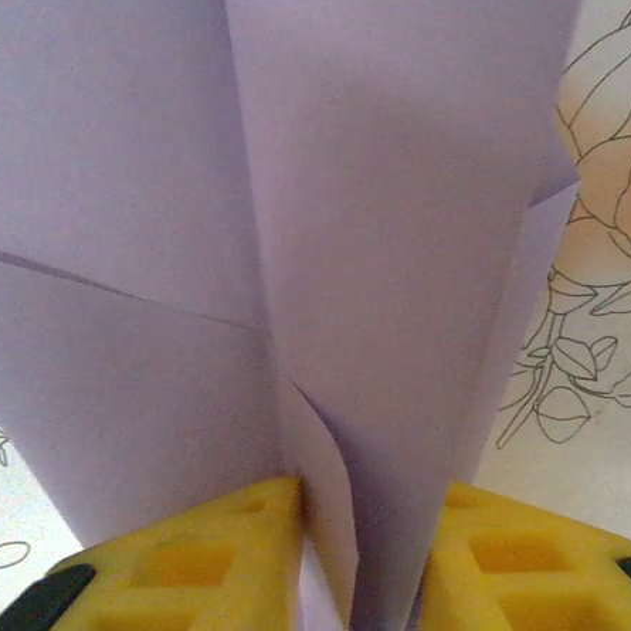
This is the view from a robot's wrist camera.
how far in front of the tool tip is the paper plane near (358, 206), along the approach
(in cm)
0.6 centimeters.
